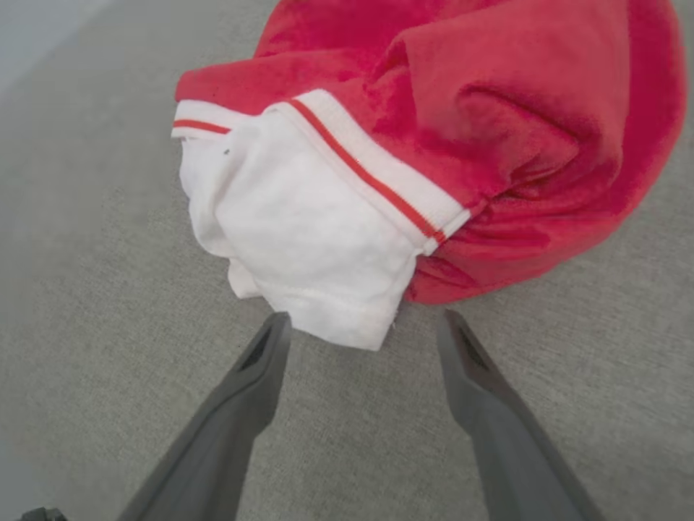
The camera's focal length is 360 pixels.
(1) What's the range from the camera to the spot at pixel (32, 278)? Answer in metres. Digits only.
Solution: 0.222
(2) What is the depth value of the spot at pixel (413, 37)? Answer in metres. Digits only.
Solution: 0.100
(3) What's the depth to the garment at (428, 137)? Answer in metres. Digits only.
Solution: 0.104
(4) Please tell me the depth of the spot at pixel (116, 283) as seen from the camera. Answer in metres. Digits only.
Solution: 0.201
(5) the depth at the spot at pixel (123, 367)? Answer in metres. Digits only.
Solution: 0.180
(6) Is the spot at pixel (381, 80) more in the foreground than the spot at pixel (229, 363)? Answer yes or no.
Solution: Yes
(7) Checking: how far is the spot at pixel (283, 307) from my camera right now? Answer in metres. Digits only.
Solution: 0.132
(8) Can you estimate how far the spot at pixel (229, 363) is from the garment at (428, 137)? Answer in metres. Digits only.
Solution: 0.129
